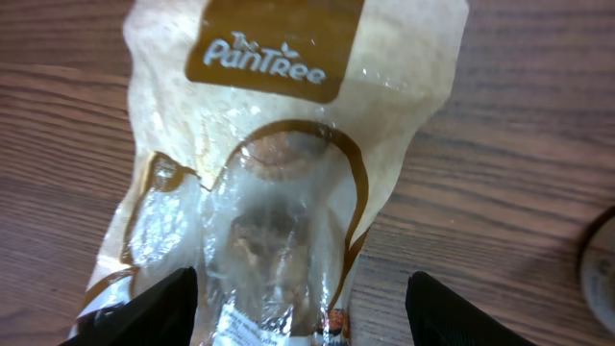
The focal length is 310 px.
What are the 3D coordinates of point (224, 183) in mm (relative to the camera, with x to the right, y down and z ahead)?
(-38, 6, 149)

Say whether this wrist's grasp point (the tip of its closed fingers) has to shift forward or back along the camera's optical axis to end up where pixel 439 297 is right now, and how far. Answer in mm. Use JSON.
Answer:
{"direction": "back", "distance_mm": 21}

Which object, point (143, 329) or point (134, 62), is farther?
point (134, 62)

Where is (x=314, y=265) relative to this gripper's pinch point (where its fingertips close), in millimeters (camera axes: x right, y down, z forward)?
(5, 8, 46)

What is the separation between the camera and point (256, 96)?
0.425 ft

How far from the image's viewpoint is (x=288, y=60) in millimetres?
129

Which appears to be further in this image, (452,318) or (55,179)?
(55,179)

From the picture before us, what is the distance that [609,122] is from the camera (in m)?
0.129

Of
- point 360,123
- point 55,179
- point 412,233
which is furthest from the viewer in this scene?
point 55,179

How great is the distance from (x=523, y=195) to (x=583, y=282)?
47 mm

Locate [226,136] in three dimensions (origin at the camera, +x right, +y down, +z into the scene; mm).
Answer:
(-35, -15, 140)

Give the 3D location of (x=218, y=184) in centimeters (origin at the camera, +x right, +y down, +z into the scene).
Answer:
(-4.2, 0.6, 15.0)

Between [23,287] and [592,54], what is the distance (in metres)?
0.347

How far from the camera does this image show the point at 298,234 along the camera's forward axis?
0.463ft

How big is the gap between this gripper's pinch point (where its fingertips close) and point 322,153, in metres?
0.055

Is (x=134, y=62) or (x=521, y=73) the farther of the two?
(x=134, y=62)

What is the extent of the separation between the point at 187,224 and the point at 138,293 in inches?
1.73

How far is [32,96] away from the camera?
7.37 inches

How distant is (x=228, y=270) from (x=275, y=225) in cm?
3.3

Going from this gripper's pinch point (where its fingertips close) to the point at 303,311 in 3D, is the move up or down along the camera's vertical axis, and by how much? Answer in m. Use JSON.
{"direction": "down", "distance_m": 0.029}

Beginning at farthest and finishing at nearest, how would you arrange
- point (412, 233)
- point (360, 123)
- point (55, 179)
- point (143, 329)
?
point (55, 179) → point (412, 233) → point (360, 123) → point (143, 329)

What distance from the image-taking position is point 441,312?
0.072m

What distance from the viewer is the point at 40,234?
0.202 metres

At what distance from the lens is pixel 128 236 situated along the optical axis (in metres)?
0.163

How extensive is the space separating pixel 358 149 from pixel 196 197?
0.085 m

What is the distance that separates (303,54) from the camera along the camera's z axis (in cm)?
12.9

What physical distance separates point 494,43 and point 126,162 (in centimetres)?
19.8
